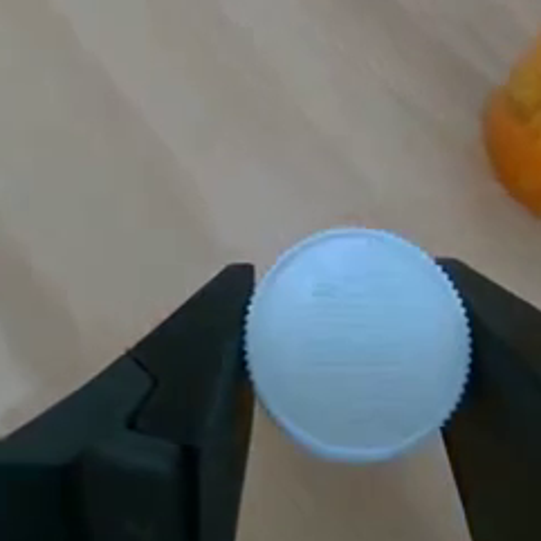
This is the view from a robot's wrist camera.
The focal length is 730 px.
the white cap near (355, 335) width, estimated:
2.5 centimeters
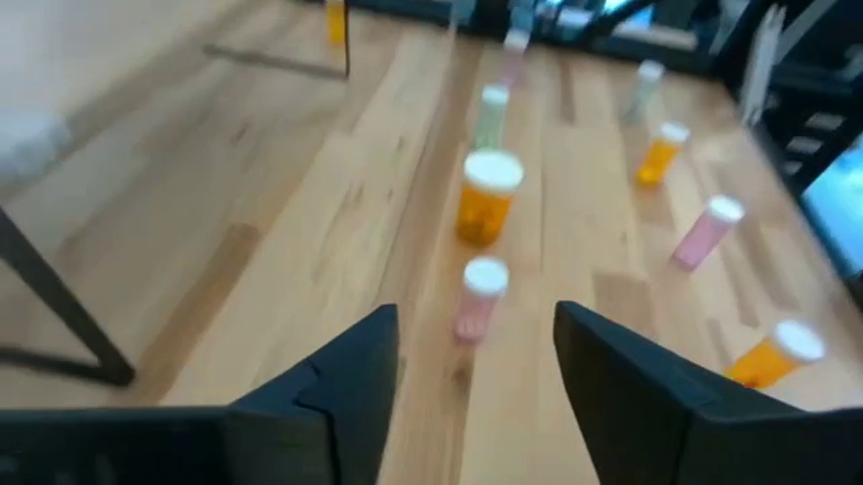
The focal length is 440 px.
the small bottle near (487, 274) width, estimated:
2.1 centimeters
